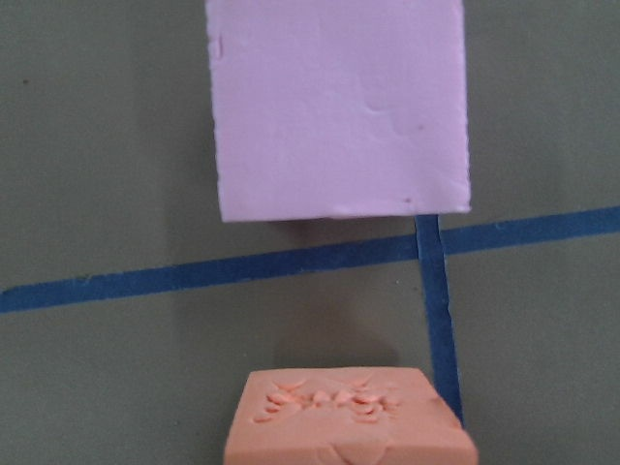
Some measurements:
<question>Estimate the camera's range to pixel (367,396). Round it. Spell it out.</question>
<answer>fourteen centimetres</answer>
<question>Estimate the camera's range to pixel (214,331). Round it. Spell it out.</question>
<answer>eighteen centimetres</answer>
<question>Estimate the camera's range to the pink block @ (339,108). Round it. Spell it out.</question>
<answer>eleven centimetres</answer>
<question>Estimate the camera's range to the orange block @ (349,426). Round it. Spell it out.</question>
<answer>twelve centimetres</answer>
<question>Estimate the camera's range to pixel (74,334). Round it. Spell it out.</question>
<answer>eighteen centimetres</answer>
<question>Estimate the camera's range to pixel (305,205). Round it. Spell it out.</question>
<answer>eleven centimetres</answer>
